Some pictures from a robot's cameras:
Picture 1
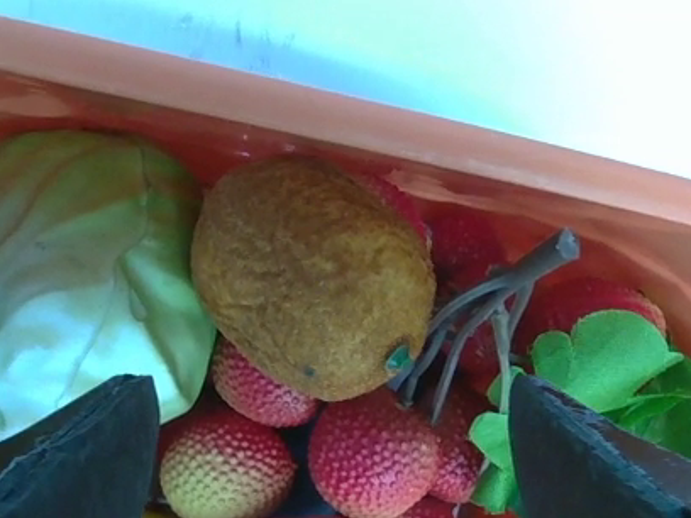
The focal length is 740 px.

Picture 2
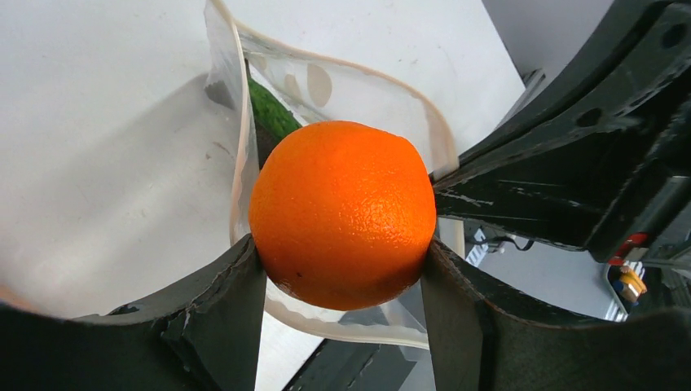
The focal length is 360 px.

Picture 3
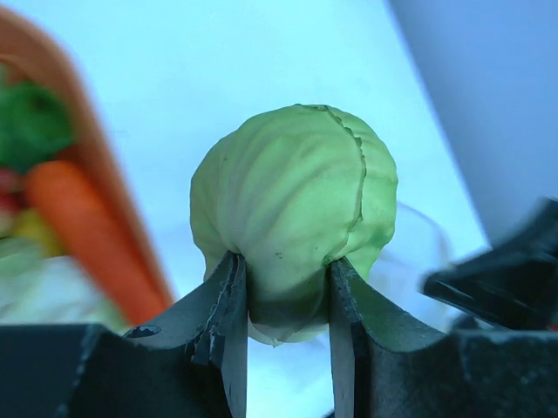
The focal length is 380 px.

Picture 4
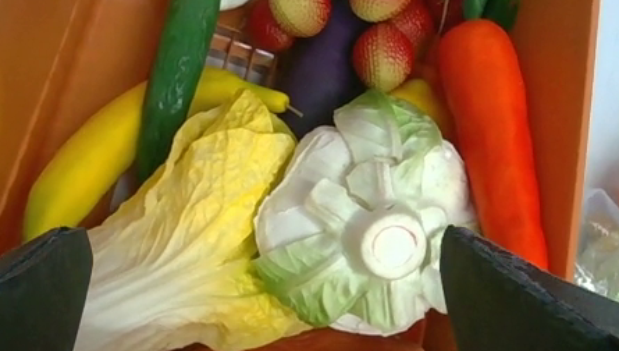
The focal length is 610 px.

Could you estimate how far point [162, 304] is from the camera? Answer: Approx. 294 millimetres.
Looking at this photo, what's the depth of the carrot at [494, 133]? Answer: Approx. 313 millimetres.
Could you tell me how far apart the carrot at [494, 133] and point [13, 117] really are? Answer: Approx. 242 millimetres.
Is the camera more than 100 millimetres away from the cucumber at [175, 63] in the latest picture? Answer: Yep.
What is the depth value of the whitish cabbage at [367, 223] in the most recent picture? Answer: Approx. 282 millimetres.
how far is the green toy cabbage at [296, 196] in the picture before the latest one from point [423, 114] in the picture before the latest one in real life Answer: Approx. 724 millimetres.
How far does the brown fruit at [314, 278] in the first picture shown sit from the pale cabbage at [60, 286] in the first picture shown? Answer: Approx. 65 millimetres.
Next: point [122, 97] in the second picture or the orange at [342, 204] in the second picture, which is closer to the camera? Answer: The orange at [342, 204] in the second picture.
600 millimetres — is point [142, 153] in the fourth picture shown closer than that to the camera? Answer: Yep.
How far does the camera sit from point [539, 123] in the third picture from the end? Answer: Approx. 151 millimetres.
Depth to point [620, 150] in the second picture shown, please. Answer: Approx. 144 millimetres.
